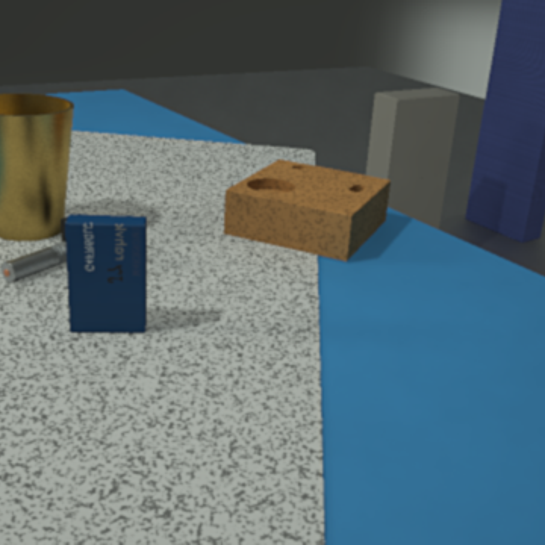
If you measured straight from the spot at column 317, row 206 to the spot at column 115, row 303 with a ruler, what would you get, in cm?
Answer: Roughly 19.4 centimeters.
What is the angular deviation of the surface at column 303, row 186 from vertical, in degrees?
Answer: Roughly 90°.
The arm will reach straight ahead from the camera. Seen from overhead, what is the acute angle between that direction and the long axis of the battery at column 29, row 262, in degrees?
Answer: Roughly 33°.
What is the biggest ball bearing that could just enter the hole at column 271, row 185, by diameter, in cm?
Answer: Roughly 3.9 centimeters.
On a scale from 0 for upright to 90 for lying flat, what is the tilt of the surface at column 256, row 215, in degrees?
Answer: Roughly 0°.
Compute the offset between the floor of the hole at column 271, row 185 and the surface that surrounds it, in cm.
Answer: Roughly 1.0 centimeters.
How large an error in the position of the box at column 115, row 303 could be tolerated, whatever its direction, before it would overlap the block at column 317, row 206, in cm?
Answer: Roughly 15.9 centimeters.
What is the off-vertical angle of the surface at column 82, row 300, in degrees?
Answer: Roughly 0°.
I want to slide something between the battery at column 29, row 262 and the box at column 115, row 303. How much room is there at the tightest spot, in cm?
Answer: Roughly 6.6 centimeters.
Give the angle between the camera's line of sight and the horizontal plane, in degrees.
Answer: Roughly 24°.
